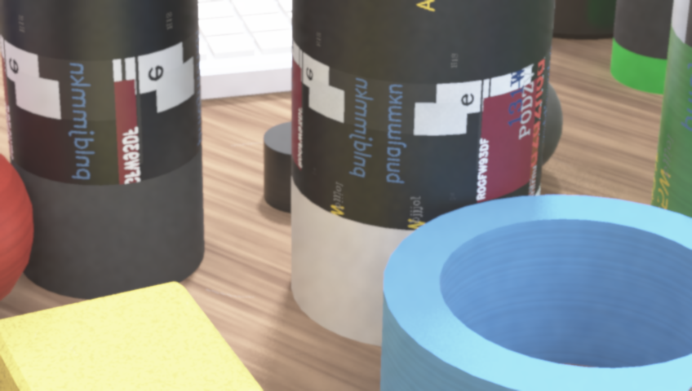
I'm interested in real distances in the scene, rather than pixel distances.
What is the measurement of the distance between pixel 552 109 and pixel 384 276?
0.523ft

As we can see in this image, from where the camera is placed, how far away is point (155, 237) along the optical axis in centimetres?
50.9

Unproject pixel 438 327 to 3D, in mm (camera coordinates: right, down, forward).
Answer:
(23, 33, 412)

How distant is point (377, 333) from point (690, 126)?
0.360ft

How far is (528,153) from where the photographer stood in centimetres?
48.0

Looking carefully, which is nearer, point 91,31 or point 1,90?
point 91,31

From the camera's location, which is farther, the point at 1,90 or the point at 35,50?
the point at 1,90

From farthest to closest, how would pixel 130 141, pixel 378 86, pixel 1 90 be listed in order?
pixel 1 90 > pixel 130 141 > pixel 378 86

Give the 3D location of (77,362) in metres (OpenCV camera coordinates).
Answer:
(-0.070, 0.044, 0.432)

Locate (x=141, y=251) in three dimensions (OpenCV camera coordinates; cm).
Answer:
(-6.3, 1.7, 50.9)

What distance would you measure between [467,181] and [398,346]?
70 millimetres

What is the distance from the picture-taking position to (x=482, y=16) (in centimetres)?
44.6

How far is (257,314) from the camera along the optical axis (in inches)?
19.98

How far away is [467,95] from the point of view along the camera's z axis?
0.456 meters

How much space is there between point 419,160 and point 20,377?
12.4 centimetres

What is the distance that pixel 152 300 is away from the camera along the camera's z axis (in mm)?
461

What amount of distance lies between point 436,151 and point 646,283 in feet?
0.229

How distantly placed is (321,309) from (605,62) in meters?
0.240

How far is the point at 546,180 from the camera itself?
592mm

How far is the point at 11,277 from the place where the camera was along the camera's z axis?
1.595 feet

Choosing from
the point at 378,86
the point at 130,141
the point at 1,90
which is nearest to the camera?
the point at 378,86

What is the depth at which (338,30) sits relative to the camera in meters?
0.455
